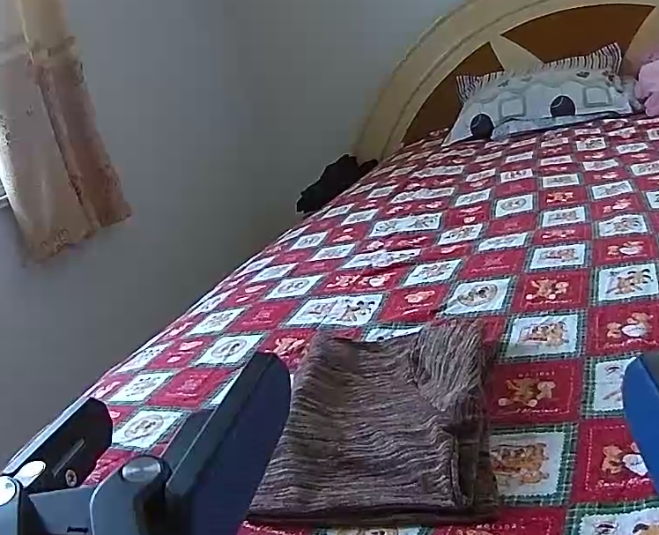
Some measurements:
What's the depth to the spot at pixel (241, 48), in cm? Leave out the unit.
229.4

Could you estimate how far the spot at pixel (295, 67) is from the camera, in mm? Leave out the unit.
2224

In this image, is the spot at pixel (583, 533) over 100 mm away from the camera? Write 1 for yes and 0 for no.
1

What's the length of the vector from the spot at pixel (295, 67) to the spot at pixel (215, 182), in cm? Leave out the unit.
60.4

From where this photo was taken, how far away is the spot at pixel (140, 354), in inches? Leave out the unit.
34.9

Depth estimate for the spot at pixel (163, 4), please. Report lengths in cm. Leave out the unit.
191.0

